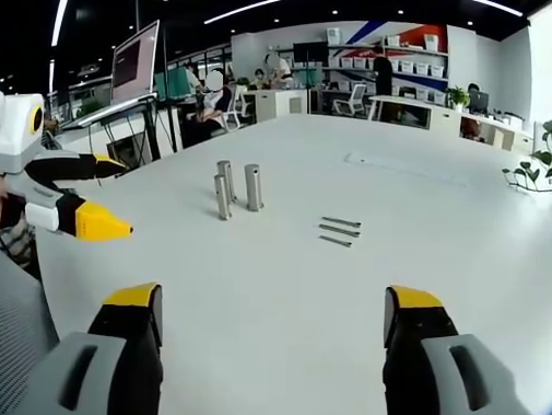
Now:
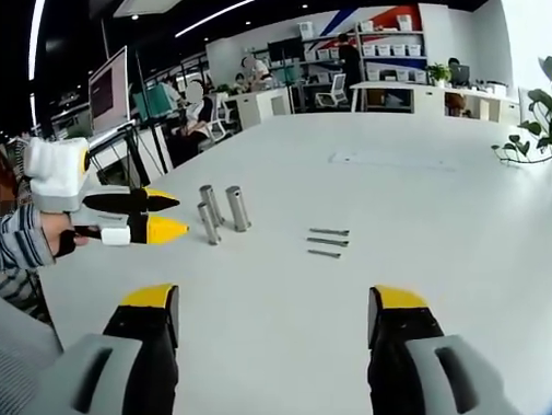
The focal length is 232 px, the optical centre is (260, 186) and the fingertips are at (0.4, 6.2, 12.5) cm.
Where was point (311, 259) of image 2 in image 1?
[322, 245]
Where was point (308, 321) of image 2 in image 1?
[317, 303]
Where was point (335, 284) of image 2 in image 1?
[344, 270]
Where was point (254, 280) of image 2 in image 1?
[263, 258]
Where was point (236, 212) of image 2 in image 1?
[251, 191]
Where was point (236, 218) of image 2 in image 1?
[250, 197]
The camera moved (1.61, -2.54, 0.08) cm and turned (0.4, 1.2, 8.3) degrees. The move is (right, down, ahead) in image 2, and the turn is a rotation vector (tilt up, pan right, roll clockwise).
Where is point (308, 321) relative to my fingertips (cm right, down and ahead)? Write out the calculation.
Match in image 1: (317, 303)
Lens distortion: too large to triangulate
Estimated depth ~ 18.0 cm
Right of the camera ~ 4.3 cm
Down from the camera ~ 12.1 cm
Offset = (right, down, depth) - fingertips = (4.3, 12.1, 18.0) - (0.4, 6.2, 12.5) = (3.9, 5.9, 5.5) cm
Between the fingers? no
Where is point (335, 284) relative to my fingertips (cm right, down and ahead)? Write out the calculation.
Match in image 1: (344, 270)
Lens distortion: too large to triangulate
Estimated depth ~ 21.3 cm
Right of the camera ~ 7.6 cm
Down from the camera ~ 10.0 cm
Offset = (right, down, depth) - fingertips = (7.6, 10.0, 21.3) - (0.4, 6.2, 12.5) = (7.2, 3.8, 8.8) cm
Between the fingers? no
